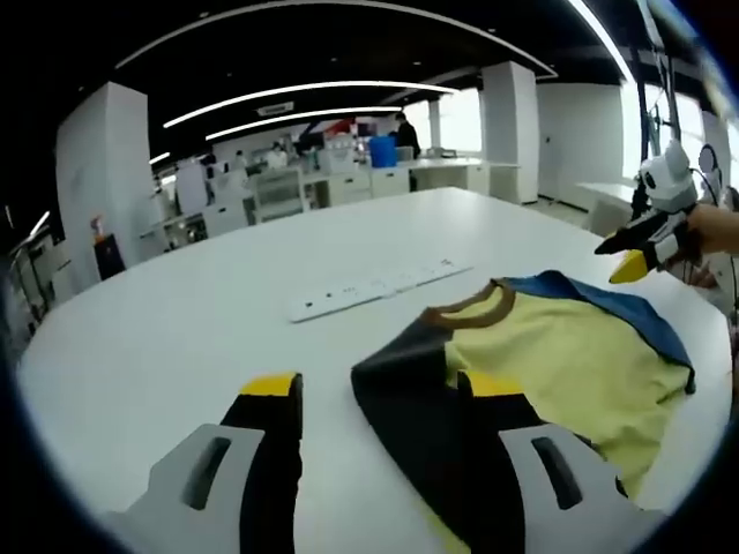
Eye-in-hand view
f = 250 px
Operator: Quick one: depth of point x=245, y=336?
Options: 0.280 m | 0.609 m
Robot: 0.280 m
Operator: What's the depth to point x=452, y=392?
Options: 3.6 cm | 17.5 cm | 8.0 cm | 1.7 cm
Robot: 17.5 cm
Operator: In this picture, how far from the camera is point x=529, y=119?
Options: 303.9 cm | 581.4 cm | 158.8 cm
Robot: 303.9 cm
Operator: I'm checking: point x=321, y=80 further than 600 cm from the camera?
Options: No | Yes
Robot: No
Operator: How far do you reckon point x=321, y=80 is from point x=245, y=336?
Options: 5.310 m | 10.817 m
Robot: 5.310 m
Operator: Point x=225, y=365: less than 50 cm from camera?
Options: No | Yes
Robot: Yes
